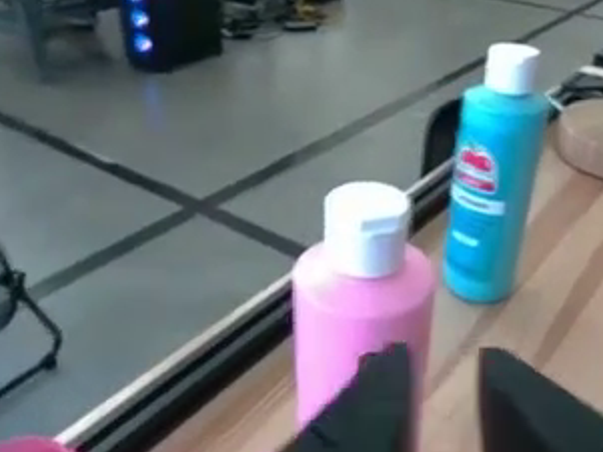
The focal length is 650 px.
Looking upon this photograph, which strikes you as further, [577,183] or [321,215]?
[321,215]

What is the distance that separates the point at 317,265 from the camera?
0.222 meters

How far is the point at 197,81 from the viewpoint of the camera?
3.415 meters

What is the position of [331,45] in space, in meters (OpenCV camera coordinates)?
(0.191, -1.057, 3.900)

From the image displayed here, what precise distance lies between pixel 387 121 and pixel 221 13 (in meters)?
1.302

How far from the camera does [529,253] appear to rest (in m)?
0.469

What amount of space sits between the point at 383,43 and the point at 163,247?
236.8 centimetres

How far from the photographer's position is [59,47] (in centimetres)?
384.2

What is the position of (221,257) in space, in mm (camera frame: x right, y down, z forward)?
(-234, 97, 2018)

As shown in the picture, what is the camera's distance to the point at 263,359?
38.3 centimetres

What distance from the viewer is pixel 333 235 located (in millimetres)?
212

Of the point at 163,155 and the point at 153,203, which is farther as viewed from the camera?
the point at 163,155

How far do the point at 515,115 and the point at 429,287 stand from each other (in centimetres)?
17.6

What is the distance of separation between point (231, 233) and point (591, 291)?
1.759 metres

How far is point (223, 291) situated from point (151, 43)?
2.017 metres

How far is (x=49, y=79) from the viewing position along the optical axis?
11.262 ft

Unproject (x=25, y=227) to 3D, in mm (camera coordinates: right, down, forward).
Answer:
(-869, 9, 2215)

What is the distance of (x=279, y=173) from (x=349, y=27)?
204.2 centimetres

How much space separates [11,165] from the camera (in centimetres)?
262.0

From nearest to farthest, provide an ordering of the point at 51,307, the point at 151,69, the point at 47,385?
1. the point at 47,385
2. the point at 51,307
3. the point at 151,69

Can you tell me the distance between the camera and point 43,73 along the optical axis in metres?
3.484

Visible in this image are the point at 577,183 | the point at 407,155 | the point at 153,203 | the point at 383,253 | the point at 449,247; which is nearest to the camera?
the point at 383,253

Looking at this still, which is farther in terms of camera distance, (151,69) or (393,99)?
(151,69)
